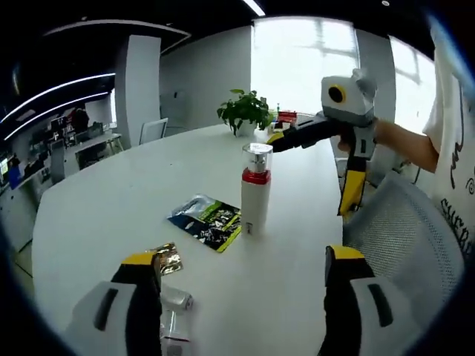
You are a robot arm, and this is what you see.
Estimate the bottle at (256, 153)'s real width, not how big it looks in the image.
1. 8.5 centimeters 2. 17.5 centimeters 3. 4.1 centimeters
3. 4.1 centimeters

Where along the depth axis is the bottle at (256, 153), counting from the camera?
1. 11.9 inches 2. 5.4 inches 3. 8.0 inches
3. 8.0 inches

